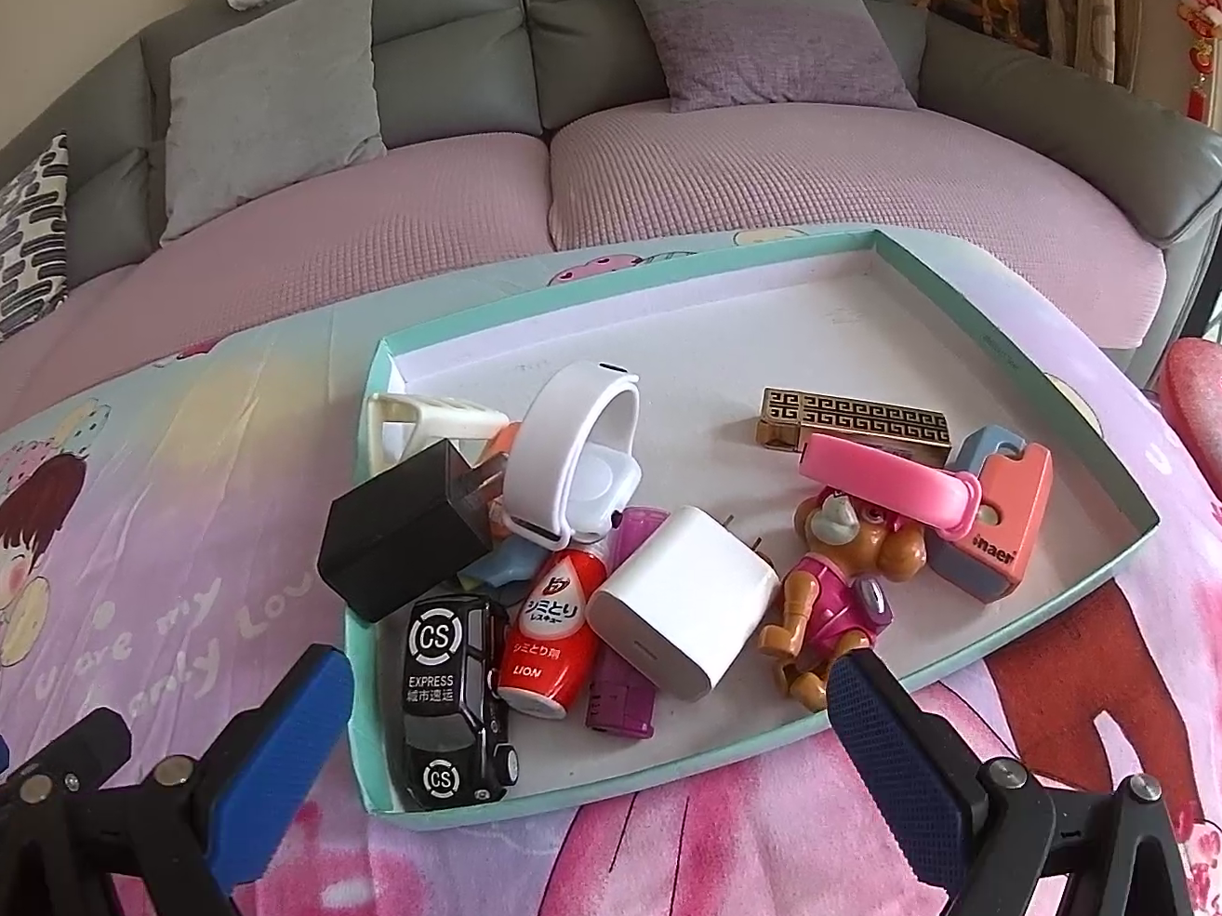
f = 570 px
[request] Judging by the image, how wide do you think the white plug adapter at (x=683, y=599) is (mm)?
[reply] 41 millimetres.
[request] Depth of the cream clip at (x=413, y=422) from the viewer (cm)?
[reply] 19.6 centimetres.
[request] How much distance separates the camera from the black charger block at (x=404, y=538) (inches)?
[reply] 6.5 inches.
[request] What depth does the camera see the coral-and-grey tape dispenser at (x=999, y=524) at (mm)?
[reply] 160 millimetres.
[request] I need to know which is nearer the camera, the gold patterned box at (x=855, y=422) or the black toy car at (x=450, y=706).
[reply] The black toy car.
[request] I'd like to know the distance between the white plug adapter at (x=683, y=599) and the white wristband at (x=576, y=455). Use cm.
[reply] 5.0 centimetres.
